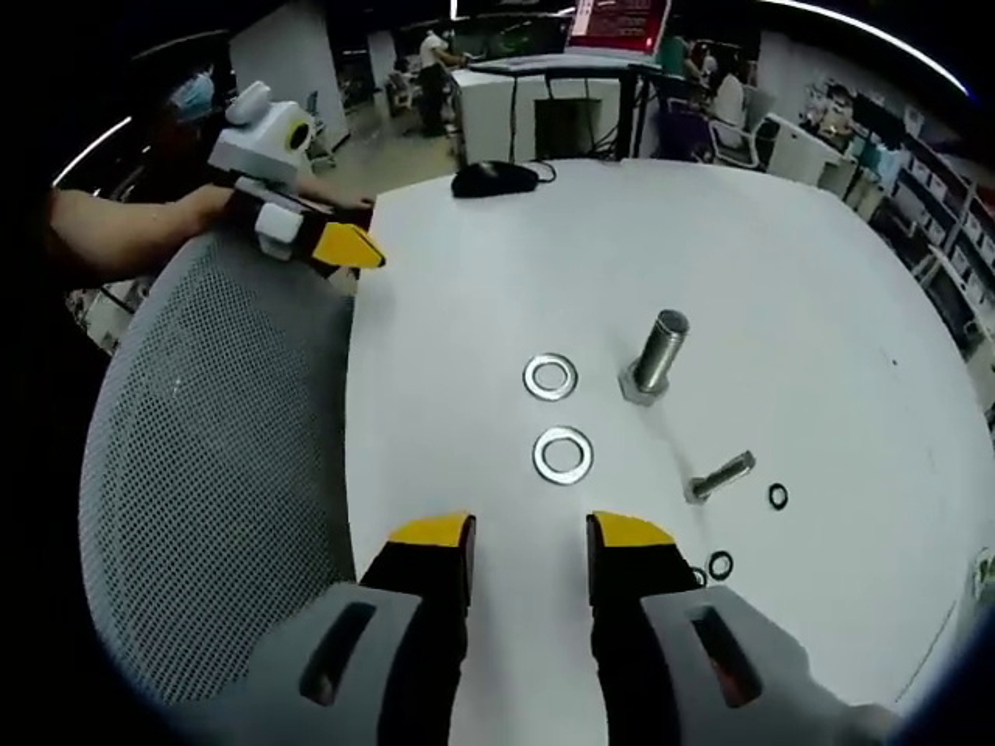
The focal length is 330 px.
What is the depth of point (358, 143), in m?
3.146
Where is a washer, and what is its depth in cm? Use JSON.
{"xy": [557, 434], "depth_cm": 19.3}
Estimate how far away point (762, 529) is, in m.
0.146
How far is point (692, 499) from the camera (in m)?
0.164
